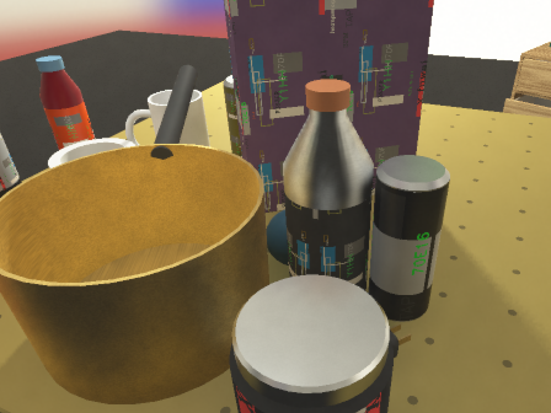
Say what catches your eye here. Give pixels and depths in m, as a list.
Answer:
- bottle (329, 189): 0.307 m
- pot (128, 235): 0.468 m
- jar (313, 387): 0.199 m

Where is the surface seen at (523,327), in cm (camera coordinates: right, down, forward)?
(20.6, 10.1, 35.5)

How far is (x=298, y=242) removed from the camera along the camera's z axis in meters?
0.344

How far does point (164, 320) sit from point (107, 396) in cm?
8.5

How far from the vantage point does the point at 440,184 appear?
0.998ft

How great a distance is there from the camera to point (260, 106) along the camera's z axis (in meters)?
0.469

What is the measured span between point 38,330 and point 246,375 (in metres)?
0.160

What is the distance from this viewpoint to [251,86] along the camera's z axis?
0.457 meters

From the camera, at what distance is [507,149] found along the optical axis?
0.644 metres

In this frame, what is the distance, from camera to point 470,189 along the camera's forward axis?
55.1 cm

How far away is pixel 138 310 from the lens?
0.279 metres

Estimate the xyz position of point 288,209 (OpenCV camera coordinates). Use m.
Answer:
(0.010, 0.002, 0.340)

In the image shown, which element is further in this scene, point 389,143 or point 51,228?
point 389,143

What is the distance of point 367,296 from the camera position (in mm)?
246

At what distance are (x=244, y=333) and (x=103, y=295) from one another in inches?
3.65

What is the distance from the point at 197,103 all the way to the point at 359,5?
0.251 metres
